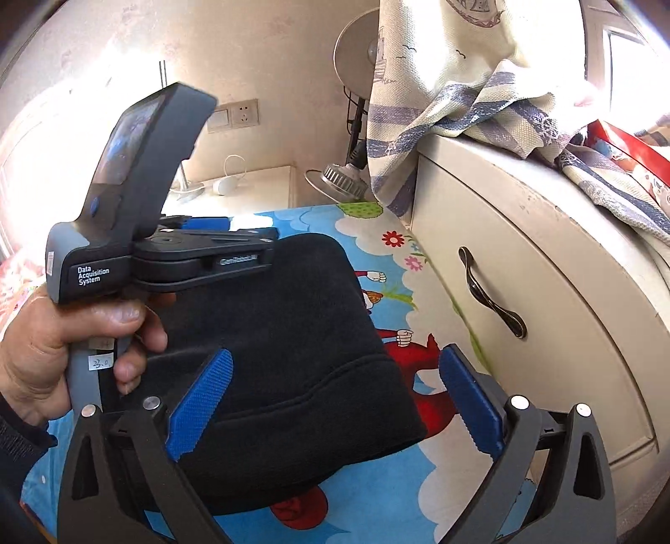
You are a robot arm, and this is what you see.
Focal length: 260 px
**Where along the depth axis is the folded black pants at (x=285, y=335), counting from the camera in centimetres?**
18.1 cm

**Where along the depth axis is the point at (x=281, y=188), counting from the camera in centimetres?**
64.2 cm

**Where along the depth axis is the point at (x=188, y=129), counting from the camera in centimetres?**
9.3 cm

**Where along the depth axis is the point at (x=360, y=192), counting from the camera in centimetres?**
57.3 cm

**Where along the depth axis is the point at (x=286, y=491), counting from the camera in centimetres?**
13.8 cm

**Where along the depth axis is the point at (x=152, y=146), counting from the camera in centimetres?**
8.1 cm

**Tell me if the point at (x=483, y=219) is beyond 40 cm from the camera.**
no

